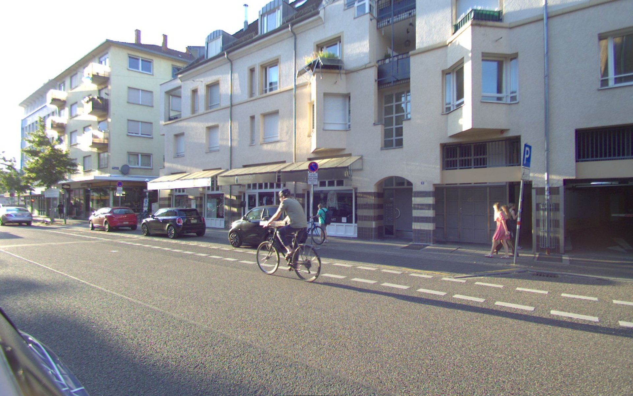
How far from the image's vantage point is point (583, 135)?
1012cm

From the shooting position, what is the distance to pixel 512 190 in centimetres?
1265

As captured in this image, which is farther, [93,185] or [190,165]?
[93,185]

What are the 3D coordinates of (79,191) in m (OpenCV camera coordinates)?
(-24.96, -0.54, 35.32)

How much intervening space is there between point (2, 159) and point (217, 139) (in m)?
38.3

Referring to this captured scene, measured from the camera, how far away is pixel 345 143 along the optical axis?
49.2ft

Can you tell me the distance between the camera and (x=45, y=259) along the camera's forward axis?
862cm

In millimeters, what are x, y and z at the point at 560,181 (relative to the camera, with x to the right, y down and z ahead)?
(7746, -446, 10236)

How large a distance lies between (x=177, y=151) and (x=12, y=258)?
16091 mm

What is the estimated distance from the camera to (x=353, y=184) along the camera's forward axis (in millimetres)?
14727

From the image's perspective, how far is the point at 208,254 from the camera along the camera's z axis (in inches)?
415

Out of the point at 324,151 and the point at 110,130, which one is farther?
the point at 110,130

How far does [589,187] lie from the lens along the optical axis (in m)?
19.8

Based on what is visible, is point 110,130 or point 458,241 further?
point 110,130

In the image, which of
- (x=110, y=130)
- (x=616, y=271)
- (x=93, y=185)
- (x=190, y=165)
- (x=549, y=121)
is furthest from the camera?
(x=93, y=185)

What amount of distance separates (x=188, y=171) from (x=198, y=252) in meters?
13.5

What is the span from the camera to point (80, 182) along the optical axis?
31997mm

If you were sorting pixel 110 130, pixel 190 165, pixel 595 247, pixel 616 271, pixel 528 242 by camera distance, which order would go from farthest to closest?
pixel 110 130
pixel 190 165
pixel 528 242
pixel 595 247
pixel 616 271

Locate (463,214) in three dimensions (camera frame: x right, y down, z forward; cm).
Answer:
(613, 71, 1330)

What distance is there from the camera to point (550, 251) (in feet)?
33.5

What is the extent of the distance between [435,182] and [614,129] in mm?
6082

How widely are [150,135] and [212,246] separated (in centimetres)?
2471

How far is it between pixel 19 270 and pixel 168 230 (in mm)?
8120
